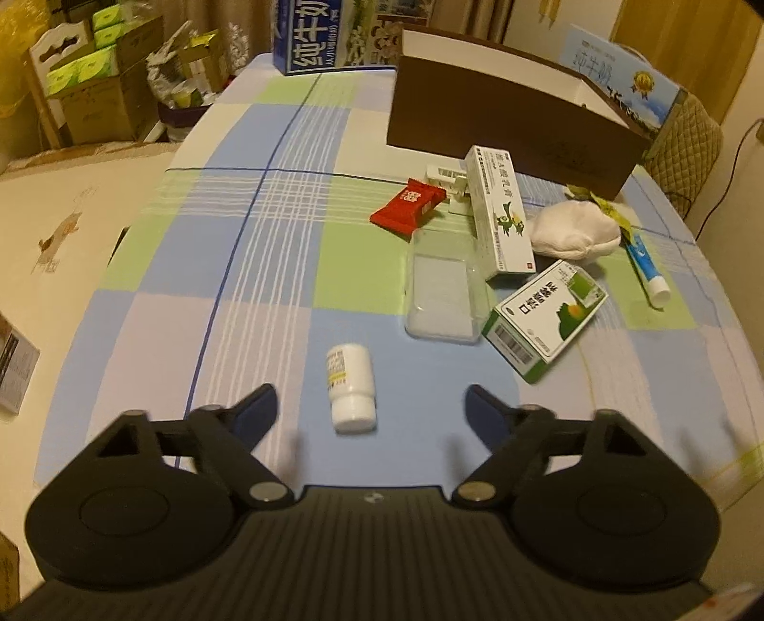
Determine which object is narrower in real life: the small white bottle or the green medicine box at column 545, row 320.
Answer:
The small white bottle.
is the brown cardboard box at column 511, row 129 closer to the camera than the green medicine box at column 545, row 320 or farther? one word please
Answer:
Farther.
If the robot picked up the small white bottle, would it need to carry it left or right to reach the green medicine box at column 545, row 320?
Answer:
Right.
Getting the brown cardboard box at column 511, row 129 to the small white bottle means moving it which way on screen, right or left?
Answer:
Left.
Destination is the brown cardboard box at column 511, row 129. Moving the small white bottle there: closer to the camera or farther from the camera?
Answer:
Farther.
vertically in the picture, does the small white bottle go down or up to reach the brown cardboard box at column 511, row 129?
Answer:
Up.
